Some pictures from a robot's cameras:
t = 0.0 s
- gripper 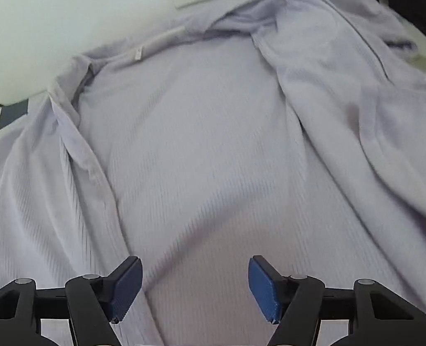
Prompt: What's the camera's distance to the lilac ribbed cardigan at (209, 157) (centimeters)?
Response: approximately 35.5 centimeters

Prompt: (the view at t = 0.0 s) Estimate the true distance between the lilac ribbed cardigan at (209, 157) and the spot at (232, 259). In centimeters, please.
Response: approximately 13.4 centimeters

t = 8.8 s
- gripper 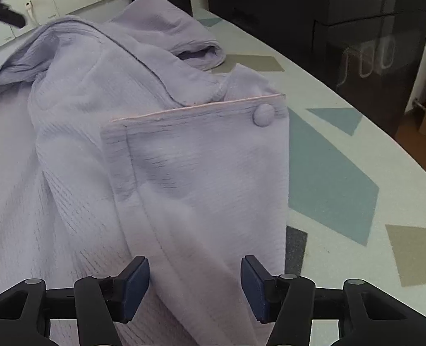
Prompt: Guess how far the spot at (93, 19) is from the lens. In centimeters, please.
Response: approximately 47.4 centimeters

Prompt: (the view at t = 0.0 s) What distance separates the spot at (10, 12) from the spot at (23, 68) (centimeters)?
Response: approximately 14.6 centimeters

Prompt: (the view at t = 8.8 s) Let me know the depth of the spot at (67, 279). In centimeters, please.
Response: approximately 17.4 centimeters

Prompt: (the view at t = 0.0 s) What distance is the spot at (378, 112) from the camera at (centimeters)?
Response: approximately 28.0 centimeters

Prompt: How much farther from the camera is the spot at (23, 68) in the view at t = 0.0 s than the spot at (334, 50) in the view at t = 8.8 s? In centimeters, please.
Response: 24.5 centimeters

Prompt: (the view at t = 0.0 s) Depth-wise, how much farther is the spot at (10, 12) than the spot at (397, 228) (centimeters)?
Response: approximately 27.1 centimeters

